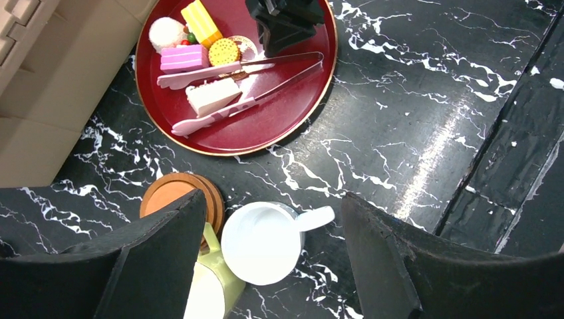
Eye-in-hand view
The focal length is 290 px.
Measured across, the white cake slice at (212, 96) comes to 1.5 inches.
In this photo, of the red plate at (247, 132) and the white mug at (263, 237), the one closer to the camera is the white mug.
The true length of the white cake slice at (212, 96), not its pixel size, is 2.8 inches.
